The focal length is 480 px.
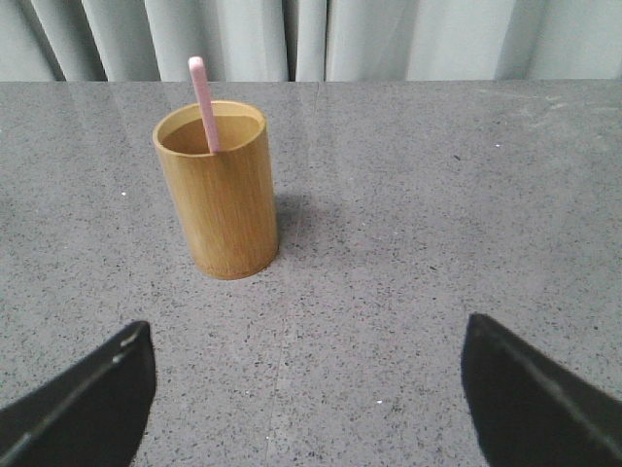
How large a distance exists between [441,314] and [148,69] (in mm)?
586

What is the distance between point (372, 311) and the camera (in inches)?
15.06

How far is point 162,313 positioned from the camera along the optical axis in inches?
15.34

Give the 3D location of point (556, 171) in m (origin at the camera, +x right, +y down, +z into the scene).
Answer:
(0.262, -0.053, 0.509)

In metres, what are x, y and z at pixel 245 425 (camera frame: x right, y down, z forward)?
(-0.041, 0.134, 0.318)

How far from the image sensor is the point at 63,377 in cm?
8.6

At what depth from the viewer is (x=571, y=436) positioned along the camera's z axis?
0.072 m

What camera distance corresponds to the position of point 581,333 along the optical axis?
0.360 meters

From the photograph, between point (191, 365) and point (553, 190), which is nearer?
point (191, 365)

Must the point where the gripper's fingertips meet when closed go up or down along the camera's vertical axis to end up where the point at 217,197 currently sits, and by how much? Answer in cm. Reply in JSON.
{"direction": "up", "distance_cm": 5.0}

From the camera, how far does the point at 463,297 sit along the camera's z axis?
1.278 feet

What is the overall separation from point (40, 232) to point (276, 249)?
0.776 ft

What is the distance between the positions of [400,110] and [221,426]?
44.7 cm

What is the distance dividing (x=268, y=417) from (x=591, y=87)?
60.2 centimetres

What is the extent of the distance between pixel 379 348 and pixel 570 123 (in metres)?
0.404

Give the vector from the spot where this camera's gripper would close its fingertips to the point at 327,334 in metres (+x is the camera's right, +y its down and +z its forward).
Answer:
(0.012, 0.054, 0.252)

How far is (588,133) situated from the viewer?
56.0cm

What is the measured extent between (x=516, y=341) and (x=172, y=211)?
42.9cm

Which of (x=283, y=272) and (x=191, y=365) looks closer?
(x=191, y=365)

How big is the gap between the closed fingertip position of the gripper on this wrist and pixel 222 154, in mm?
233

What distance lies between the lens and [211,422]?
32.1cm

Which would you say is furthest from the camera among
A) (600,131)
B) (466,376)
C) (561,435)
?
(600,131)

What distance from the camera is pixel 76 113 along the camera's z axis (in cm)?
64.7

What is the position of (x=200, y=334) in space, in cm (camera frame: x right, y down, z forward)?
(-8.4, 8.7, 37.4)

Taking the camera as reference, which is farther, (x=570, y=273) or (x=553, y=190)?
(x=553, y=190)

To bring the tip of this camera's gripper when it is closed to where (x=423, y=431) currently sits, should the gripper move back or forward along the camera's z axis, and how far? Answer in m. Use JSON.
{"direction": "forward", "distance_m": 0.194}

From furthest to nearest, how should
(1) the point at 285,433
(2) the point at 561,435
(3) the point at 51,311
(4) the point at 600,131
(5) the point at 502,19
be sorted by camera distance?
1. (5) the point at 502,19
2. (4) the point at 600,131
3. (3) the point at 51,311
4. (1) the point at 285,433
5. (2) the point at 561,435
